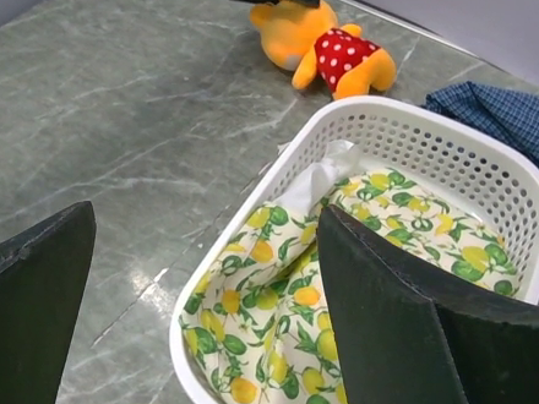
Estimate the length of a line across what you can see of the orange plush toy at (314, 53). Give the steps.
True size ≈ 8.9 cm
Opposite edges: (292, 77), (341, 26)
Apparent size = √((341 - 292)² + (77 - 26)²) = 71 px
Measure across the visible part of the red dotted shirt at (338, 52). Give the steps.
True size ≈ 6.2 cm
Opposite edges: (318, 72), (355, 37)
Apparent size = √((355 - 318)² + (72 - 37)²) = 51 px
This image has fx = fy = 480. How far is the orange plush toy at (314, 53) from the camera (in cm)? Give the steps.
Depth = focal length · true size / apparent size = 480 · 8.9 / 71 = 60.2 cm
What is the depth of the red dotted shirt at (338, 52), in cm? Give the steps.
Depth = focal length · true size / apparent size = 480 · 6.2 / 51 = 58.4 cm
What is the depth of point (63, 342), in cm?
12.1
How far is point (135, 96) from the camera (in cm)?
65.9
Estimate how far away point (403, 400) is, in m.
0.077
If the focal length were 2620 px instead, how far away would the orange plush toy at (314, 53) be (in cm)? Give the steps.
Depth = focal length · true size / apparent size = 2620 · 8.9 / 71 = 328.4 cm
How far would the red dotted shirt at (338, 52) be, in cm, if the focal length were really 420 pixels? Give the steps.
Depth = focal length · true size / apparent size = 420 · 6.2 / 51 = 51.1 cm
